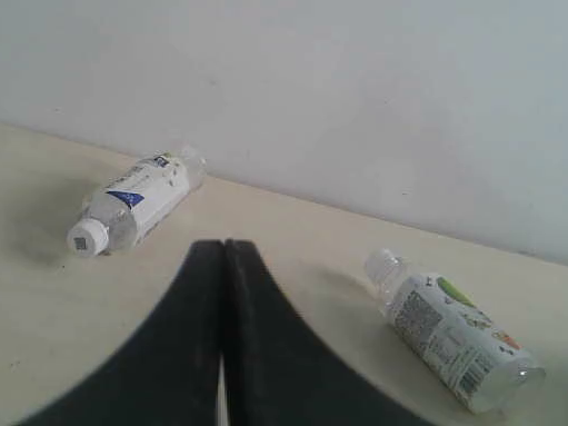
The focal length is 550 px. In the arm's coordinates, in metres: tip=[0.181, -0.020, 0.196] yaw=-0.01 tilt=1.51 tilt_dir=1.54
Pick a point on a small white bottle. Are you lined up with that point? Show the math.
Small white bottle: at (485, 367)
Where the gripper would land if lowered vertically: below the image
Error right in the image ≈ 0.297 m
Error up in the image ≈ 0.243 m
Image right, in the arm's axes = (cos(yaw), sin(yaw)) = (cos(-0.01), sin(-0.01)) = (1.000, -0.010)
Image up, in the arm's axes = (-sin(yaw), cos(yaw)) = (0.010, 1.000)
Move = error right * image right + error up * image up = 0.297 * (1.000, -0.010) + 0.243 * (0.010, 1.000) = (0.299, 0.240) m
Goal = tip + move = (0.181, -0.020) + (0.299, 0.240) = (0.480, 0.220) m
Distance to move = sqrt(0.299^2 + 0.240^2) = 0.383 m
Lined up (within 0.02 m)? 0.383 >= 0.02, so no
